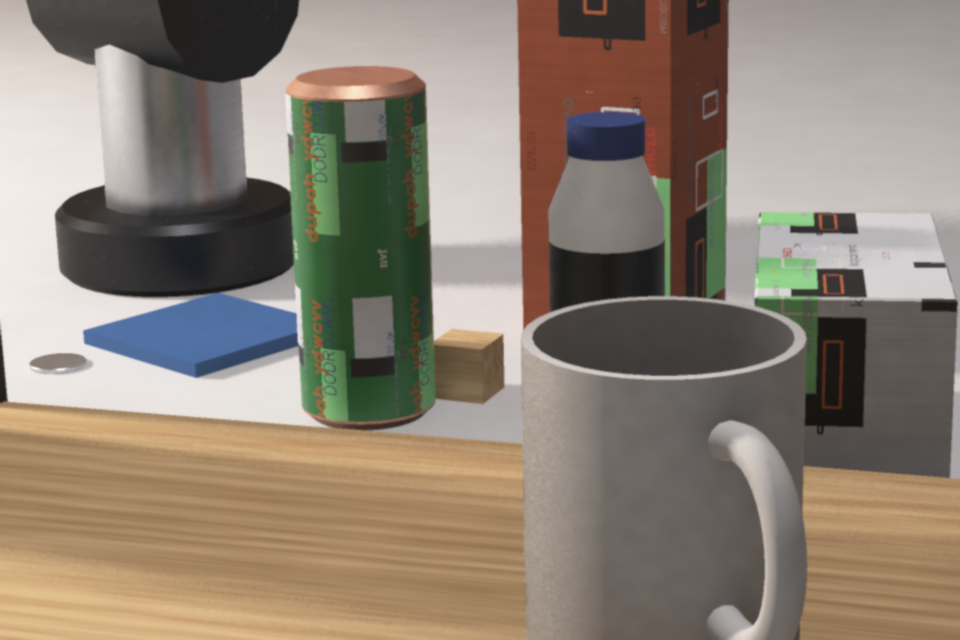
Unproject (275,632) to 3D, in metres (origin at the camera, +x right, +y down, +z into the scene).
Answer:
(-0.058, 0.088, 0.576)

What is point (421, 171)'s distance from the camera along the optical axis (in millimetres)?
772

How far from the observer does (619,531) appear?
20.37 inches

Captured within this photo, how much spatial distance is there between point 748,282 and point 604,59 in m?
0.185

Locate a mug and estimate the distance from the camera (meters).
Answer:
[663,471], 0.510 meters

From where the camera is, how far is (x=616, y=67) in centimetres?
83.5

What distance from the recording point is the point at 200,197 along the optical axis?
3.252 feet

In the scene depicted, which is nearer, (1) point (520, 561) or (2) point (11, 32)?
(1) point (520, 561)

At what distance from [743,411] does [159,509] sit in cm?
23.6

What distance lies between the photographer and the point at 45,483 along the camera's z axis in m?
0.694

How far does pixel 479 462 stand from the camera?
70.3cm

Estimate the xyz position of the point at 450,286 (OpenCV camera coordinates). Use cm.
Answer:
(-1.4, -1.6, 98.5)

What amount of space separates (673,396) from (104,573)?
0.206 meters

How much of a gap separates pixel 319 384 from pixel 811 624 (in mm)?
270

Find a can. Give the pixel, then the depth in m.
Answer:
(362, 245), 0.764 m

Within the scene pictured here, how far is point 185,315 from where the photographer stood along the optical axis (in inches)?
36.41

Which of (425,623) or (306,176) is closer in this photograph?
(425,623)

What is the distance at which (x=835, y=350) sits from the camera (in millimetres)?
693
